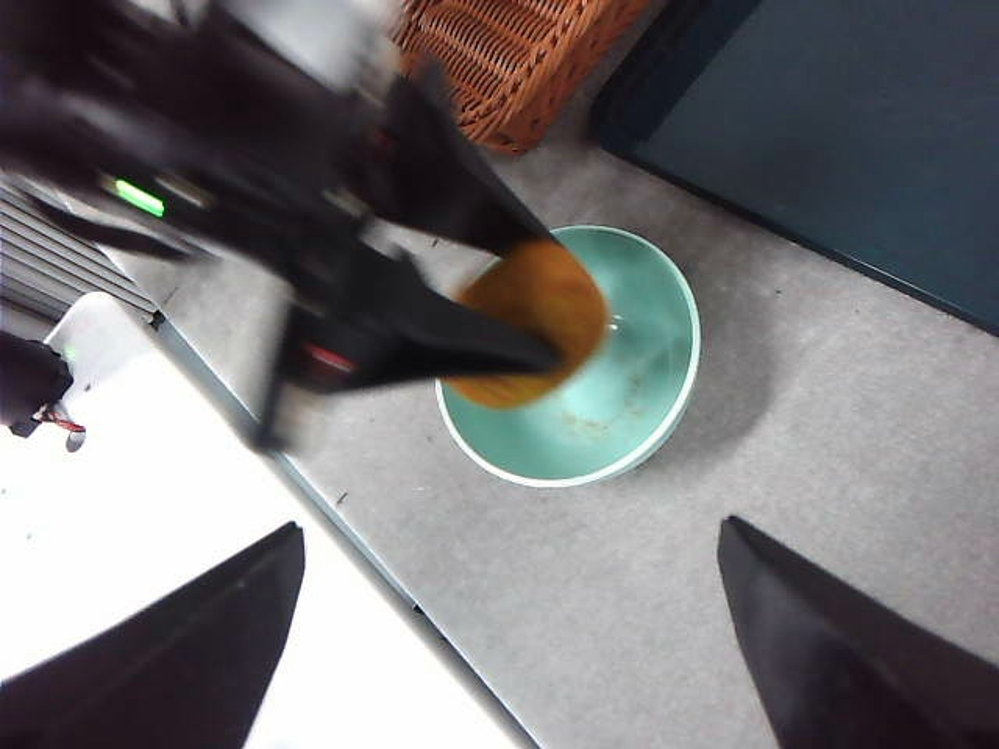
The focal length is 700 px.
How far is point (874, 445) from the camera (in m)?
0.291
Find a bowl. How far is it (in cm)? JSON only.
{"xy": [612, 414], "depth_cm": 33.9}
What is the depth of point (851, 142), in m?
0.335
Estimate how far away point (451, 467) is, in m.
0.367
